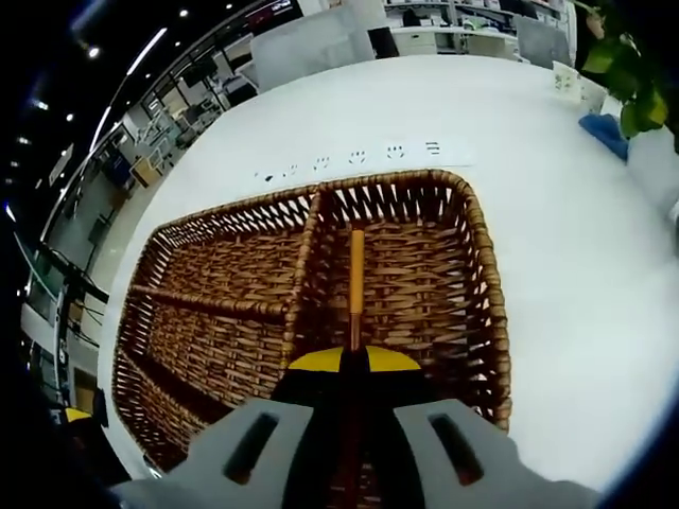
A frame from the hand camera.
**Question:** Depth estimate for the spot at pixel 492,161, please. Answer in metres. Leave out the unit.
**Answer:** 0.191

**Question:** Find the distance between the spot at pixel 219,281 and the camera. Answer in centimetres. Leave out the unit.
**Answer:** 18.6

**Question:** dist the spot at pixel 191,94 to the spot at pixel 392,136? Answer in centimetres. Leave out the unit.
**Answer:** 564.1

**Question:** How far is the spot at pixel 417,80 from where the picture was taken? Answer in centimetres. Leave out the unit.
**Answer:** 35.9

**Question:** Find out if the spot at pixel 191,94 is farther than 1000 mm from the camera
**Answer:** Yes.

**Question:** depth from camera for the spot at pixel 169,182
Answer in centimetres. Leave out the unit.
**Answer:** 43.7

